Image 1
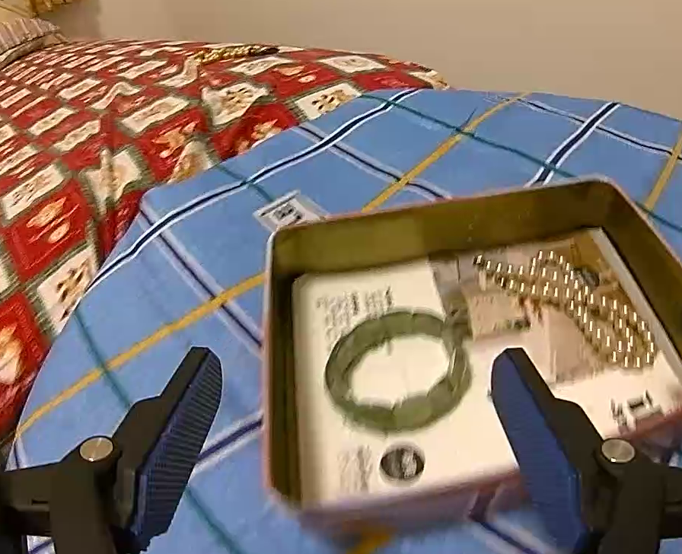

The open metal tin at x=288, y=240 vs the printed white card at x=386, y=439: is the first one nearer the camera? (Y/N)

N.

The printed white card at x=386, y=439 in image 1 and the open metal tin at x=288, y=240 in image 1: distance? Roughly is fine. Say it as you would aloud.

Eleven centimetres.

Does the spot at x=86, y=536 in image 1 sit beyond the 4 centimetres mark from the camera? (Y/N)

Y.

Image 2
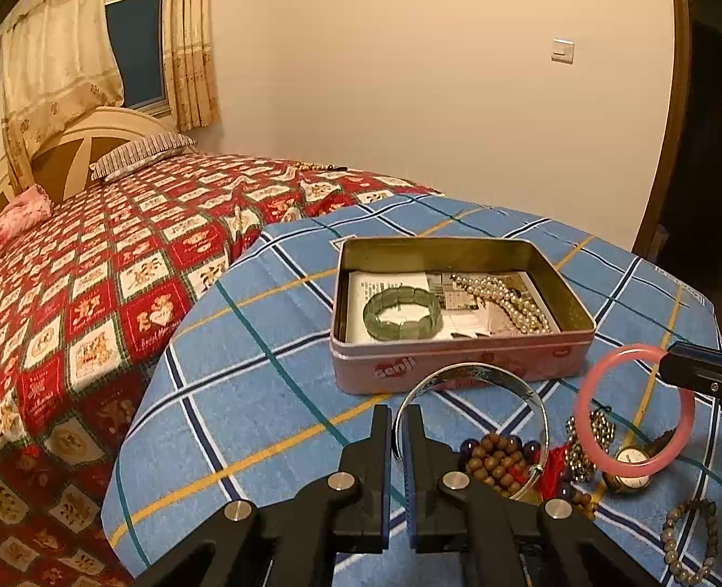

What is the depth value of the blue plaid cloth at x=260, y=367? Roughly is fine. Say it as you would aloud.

Twenty-four centimetres.

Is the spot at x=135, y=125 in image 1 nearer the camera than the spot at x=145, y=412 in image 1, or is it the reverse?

The spot at x=145, y=412 in image 1.

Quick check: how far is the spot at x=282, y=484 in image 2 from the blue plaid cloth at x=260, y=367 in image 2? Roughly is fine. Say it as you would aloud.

Ten centimetres.

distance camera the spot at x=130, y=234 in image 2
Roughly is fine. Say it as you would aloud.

Fifty-five centimetres.

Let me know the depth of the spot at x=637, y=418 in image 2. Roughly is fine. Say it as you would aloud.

Seventeen centimetres.

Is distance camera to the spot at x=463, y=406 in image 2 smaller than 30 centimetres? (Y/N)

Y.

